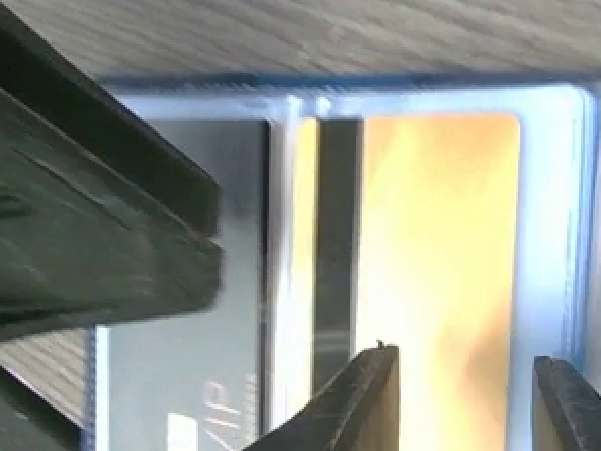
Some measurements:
How much farther from the camera is the spot at <336, 189> than the spot at <519, 328>? (in cm) Leave out the unit. -> 2.7
Need depth of the spot at <589, 47> from the camera. (in cm) Leave out the unit. -> 15.8
Find the distance between the spot at <29, 397> and the camera. (in cm) Leave out the unit. -> 27.2
